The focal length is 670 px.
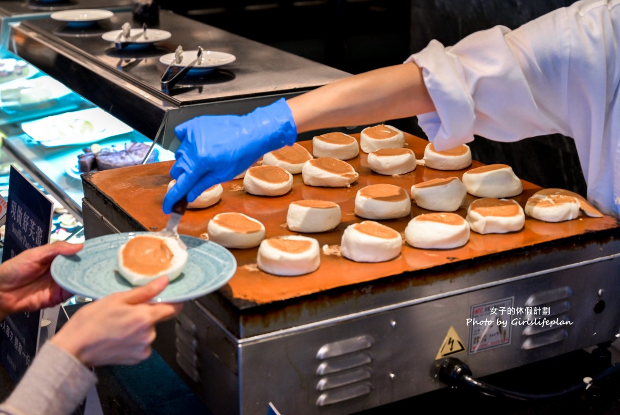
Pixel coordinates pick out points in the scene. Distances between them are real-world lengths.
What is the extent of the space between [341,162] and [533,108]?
0.59 metres

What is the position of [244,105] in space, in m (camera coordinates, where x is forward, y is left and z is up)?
(2.36, 0.23, 0.36)

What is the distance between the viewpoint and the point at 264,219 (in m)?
1.77

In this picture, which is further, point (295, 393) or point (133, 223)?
point (133, 223)

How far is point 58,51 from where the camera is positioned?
3.00 m

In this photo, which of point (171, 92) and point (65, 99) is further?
point (65, 99)

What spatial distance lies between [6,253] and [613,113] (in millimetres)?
1901

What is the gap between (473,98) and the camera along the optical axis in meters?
1.69

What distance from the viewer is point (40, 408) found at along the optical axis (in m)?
1.17

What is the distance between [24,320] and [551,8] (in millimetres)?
2965

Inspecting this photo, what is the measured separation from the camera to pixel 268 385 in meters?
1.35

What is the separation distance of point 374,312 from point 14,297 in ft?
2.77

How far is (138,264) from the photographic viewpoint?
128 centimetres

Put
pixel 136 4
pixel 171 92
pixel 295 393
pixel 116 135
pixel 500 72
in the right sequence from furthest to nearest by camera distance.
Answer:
pixel 136 4 → pixel 116 135 → pixel 171 92 → pixel 500 72 → pixel 295 393

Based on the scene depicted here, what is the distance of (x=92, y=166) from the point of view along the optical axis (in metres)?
2.84

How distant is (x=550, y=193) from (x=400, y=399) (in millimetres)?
705

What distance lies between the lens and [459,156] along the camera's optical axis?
2.07 meters

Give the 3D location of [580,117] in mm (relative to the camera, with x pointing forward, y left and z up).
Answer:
(1765, -718, 239)

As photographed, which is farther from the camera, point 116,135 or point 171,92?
point 116,135

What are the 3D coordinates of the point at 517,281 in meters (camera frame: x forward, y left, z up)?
(1.55, -0.48, -0.17)

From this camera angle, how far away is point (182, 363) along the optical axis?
156 cm

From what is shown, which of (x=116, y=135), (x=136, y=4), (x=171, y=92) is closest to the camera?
(x=171, y=92)

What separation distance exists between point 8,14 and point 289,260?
303 cm
